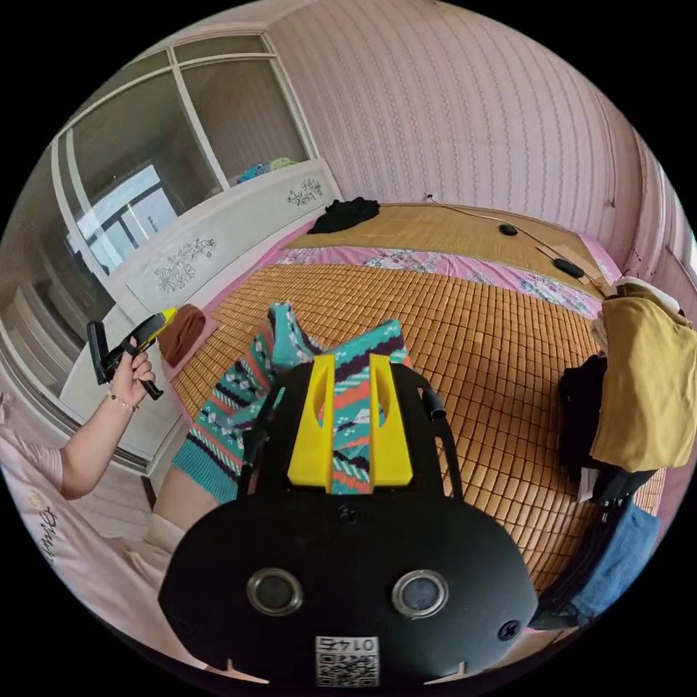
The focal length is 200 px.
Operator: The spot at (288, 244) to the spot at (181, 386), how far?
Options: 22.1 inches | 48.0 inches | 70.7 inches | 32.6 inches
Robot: 48.0 inches
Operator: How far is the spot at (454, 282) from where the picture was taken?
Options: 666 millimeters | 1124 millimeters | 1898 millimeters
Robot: 666 millimeters
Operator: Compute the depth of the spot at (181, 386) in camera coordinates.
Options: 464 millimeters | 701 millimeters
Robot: 701 millimeters
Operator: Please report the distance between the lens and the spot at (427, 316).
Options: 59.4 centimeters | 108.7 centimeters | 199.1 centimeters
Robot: 59.4 centimeters
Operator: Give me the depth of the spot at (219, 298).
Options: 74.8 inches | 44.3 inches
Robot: 44.3 inches
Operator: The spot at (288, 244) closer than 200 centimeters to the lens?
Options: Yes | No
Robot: Yes
